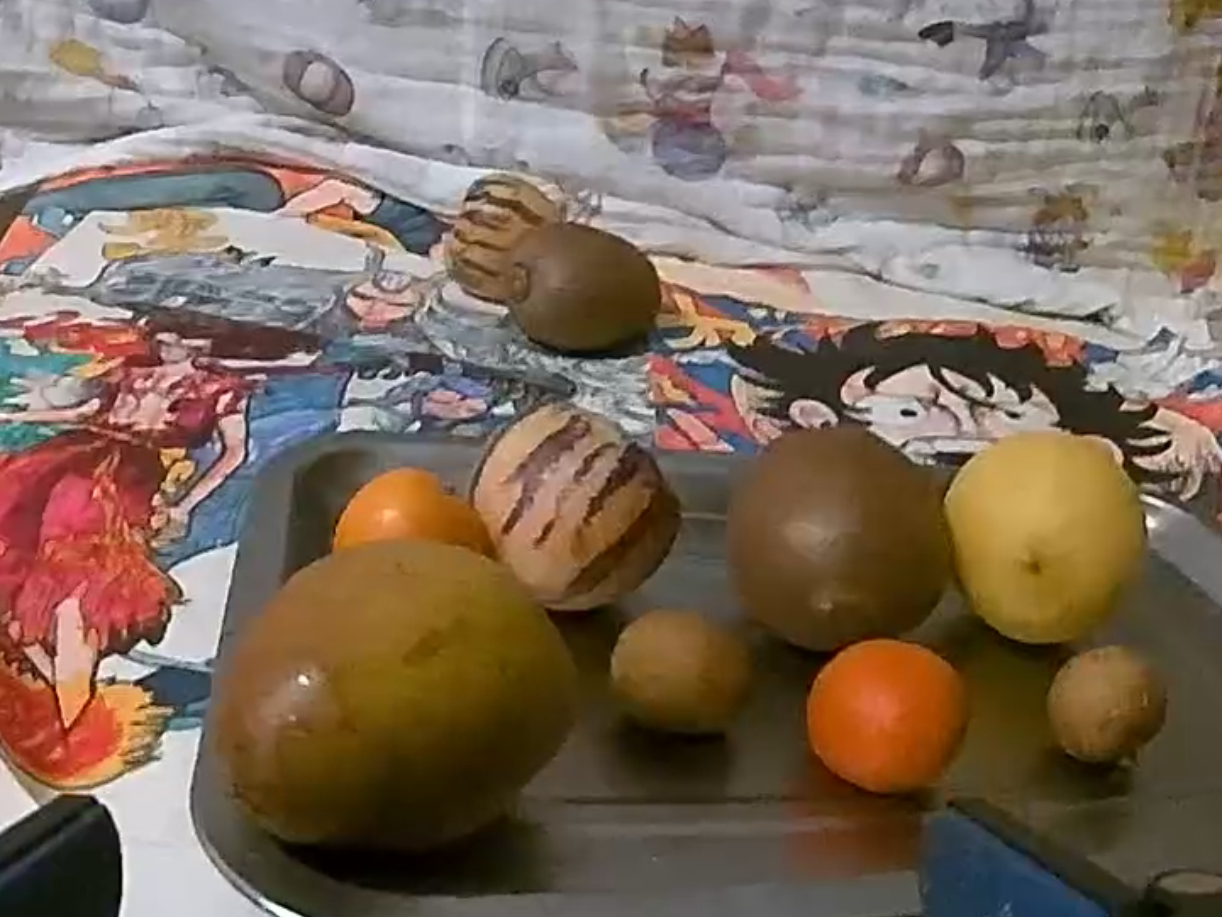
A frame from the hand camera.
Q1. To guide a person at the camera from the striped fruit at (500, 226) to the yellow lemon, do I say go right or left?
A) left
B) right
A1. B

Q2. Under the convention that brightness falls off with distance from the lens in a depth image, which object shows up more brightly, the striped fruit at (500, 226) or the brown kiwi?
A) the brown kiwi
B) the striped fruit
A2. A

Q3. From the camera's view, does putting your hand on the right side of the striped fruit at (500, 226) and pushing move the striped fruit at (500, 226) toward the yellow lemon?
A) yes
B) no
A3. B

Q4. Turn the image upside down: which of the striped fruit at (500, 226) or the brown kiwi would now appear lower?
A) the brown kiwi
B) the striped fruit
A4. B

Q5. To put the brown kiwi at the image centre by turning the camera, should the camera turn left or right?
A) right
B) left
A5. A

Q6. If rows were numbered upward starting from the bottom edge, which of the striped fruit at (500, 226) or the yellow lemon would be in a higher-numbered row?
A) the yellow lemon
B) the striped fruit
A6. B

